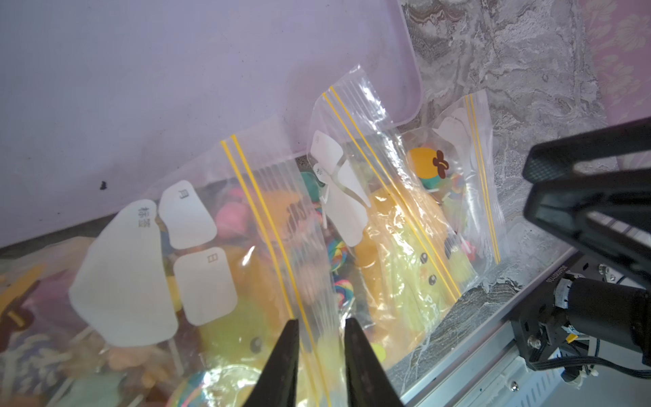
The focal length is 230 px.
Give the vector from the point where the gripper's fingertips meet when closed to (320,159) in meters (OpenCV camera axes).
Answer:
(-0.002, -0.074, 0.047)

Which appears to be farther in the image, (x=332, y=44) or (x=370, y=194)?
(x=332, y=44)

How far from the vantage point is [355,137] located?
0.480 ft

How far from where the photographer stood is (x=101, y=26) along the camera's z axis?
5.54 inches

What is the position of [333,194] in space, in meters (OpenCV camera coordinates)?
(0.006, -0.003, 0.136)

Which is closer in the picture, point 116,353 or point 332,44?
point 116,353

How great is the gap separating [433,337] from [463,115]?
20.3 cm

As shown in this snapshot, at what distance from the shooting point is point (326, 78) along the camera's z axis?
19.4 cm

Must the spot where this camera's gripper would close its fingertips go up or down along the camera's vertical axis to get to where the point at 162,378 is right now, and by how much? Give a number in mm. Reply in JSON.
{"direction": "down", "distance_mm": 31}

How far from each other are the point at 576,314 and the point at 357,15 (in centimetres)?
39.2

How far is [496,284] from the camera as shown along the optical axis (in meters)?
0.26

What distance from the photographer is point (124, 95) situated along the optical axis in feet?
0.47

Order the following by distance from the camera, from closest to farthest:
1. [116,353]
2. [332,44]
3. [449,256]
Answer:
[116,353], [449,256], [332,44]

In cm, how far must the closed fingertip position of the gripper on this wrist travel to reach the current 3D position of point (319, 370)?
4.0

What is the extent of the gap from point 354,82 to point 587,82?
0.47m

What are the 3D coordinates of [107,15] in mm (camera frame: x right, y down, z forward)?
(-134, -108, 142)

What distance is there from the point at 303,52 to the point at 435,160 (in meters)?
0.14

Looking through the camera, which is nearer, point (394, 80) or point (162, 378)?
point (162, 378)

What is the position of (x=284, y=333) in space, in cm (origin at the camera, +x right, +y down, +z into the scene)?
(-1.4, 4.6, 8.4)

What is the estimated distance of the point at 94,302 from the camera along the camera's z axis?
0.270 ft

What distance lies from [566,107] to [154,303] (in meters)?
0.52

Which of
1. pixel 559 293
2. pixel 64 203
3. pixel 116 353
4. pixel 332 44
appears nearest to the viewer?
pixel 116 353

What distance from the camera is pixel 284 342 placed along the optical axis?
0.08 meters

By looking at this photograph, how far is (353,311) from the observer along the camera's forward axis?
17.1 centimetres

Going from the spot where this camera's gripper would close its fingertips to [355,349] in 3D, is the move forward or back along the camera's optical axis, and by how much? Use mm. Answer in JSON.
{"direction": "back", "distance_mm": 20}

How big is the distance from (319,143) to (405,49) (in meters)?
0.15

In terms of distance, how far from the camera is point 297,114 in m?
0.18
